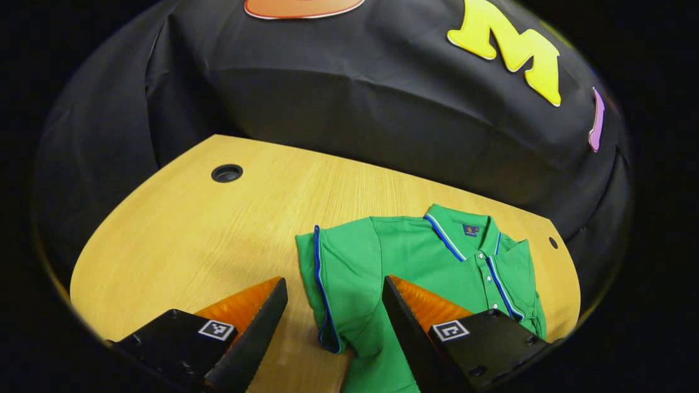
<question>How far does the camera sit from point column 450, row 178 in millimetres?</question>
<answer>411</answer>
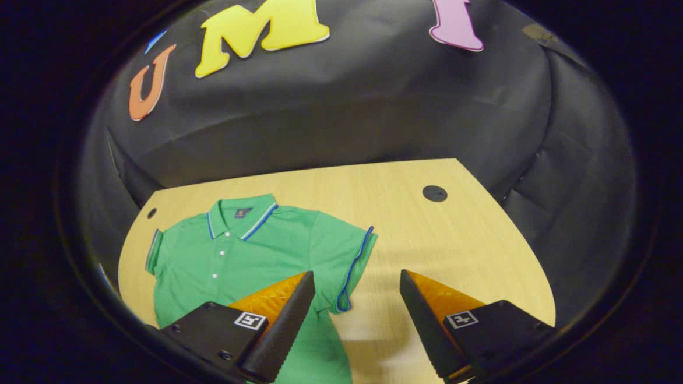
<question>How far does the camera sit from point column 411, row 218 in millimetres?</question>
<answer>309</answer>
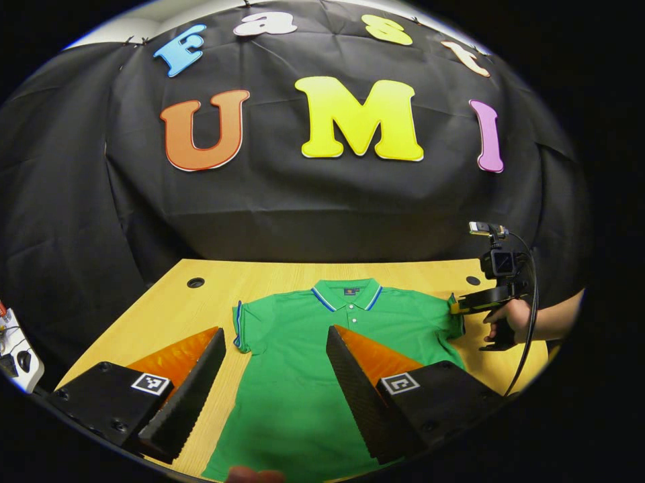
<question>How far does the camera sit from point column 312, row 278 in millimetres?</question>
<answer>561</answer>
